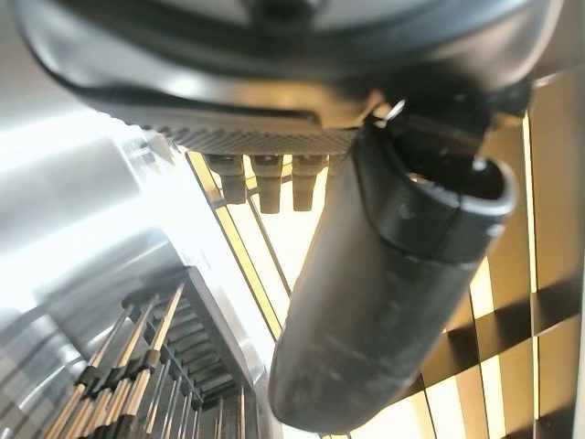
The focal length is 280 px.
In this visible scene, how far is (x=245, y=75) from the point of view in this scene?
5.2 cm

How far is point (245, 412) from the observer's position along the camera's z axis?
38.1 cm

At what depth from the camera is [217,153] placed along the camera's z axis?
8.6 centimetres

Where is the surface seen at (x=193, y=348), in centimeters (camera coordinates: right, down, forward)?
(-14.7, 15.5, 36.6)

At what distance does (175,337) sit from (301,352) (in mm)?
333

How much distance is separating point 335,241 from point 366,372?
0.117 feet

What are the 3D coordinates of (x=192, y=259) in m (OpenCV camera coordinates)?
(-0.140, 0.035, 0.345)

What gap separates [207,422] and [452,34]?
0.453 metres

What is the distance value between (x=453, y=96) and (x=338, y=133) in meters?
0.026

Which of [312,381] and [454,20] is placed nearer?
[454,20]

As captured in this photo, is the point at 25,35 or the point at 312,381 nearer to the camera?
the point at 25,35

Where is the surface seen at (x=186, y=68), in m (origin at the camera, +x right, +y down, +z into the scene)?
(-0.022, -0.030, 0.052)

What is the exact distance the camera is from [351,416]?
0.276 feet

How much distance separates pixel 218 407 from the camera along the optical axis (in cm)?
38.1

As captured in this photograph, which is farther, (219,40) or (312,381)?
(312,381)

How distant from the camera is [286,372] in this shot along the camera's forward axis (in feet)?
0.283

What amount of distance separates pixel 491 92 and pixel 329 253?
0.044m

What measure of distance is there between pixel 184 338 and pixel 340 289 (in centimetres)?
35.6

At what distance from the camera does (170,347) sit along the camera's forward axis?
35.2 cm

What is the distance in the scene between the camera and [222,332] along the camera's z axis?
36.7 cm

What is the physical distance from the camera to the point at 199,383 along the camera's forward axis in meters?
0.385
